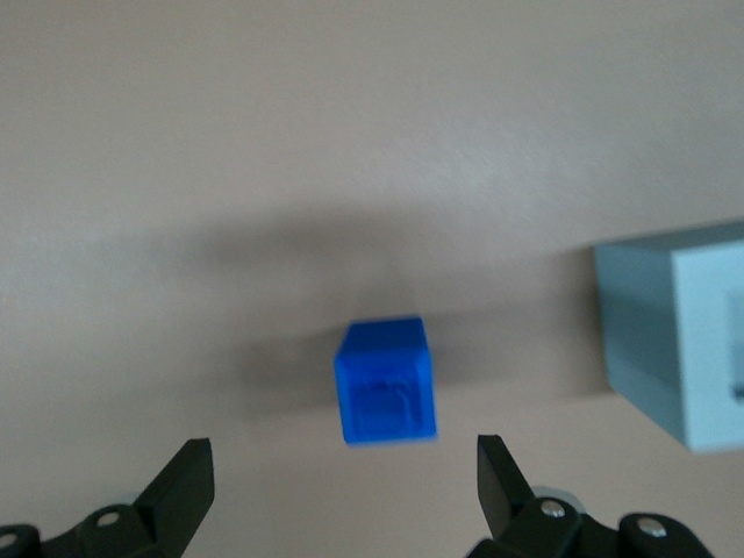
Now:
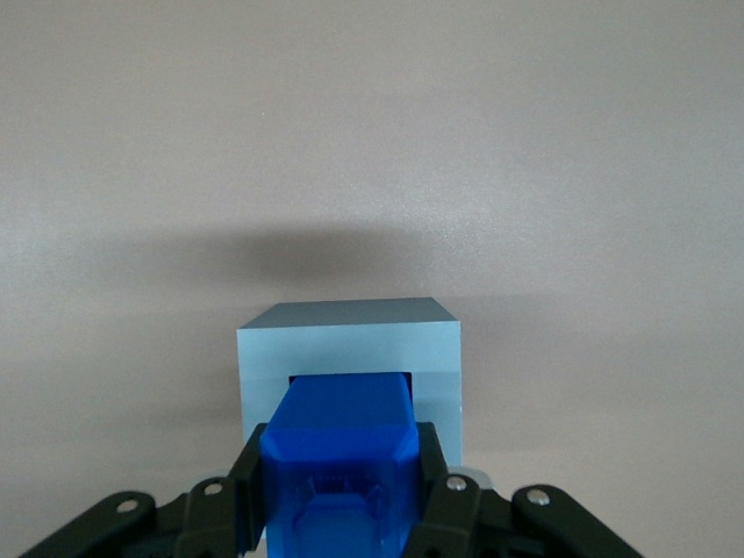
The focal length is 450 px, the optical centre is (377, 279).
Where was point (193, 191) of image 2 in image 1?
[502, 145]
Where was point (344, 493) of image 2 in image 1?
moved
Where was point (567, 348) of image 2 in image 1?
out of view
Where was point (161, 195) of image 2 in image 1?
[471, 153]
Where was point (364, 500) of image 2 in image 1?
moved
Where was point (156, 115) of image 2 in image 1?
[461, 74]
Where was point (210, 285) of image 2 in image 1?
[525, 235]
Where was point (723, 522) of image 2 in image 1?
out of view
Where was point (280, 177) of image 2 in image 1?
[588, 121]
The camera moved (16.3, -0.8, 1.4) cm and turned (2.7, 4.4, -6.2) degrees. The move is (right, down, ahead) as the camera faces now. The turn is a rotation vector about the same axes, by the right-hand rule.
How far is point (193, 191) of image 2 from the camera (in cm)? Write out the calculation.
Same point in image 1: (502, 145)
Lens distortion: small
Corrected for the turn = (502, 145) rotated by (-2.7, -4.4, 6.2) degrees = (476, 182)
Parallax in x = 476 - 193 = 283 px
Pixels from centre = 476 - 377 = 99 px
Depth = (focal length * move right - pixels from centre * move ahead) / parallax = (450 * 16.3 - 99 * 1.4) / 283 = (7335 - 138.6) / 283 = 7196.4 / 283 = 25.4 cm
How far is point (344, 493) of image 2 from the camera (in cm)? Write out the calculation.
Same point in image 1: it moved, so can't triangulate
Estimated depth ≈ 11.7 cm
